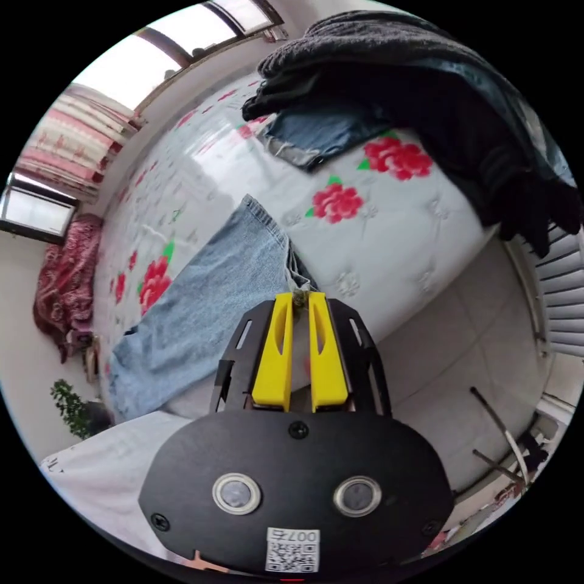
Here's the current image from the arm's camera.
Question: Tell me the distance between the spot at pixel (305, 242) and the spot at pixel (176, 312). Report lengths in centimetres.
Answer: about 31.9cm

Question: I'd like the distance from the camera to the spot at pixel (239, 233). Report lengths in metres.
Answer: about 0.303m

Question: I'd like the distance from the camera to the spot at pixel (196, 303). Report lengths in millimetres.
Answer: about 321mm

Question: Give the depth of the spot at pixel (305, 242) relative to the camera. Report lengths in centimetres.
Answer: about 25.8cm

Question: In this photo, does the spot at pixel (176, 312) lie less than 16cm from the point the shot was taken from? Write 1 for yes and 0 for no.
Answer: 0

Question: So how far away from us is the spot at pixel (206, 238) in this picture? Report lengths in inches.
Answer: about 13.1in

